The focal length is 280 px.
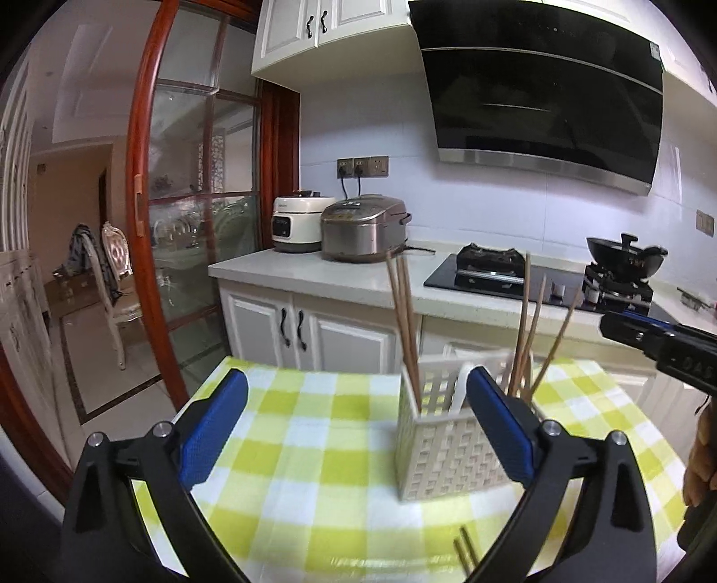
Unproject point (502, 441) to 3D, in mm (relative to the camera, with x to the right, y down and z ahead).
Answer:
(50, 50, 76)

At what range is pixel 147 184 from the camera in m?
0.712

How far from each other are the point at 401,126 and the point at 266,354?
106.2 centimetres

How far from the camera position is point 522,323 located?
0.239 meters

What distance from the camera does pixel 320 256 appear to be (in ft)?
3.309

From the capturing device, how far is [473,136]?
0.792m

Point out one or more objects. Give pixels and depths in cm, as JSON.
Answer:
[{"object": "checked table", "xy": [313, 448], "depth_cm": 31.4}, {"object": "white basket", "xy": [448, 462], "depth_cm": 20.6}]

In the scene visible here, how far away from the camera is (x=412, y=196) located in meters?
1.099

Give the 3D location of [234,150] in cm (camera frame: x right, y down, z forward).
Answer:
(-58.1, -68.4, 108.4)

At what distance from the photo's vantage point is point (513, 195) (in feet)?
2.969

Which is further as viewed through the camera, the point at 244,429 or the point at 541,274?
the point at 541,274

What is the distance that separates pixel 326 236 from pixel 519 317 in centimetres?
64.1

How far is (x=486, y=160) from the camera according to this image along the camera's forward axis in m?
0.850

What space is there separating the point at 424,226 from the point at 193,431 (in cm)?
115.0

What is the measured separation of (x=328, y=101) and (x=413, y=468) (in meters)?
1.444

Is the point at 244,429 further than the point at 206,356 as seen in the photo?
No

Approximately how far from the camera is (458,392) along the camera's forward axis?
0.252 m

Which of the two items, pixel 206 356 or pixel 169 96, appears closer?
pixel 169 96
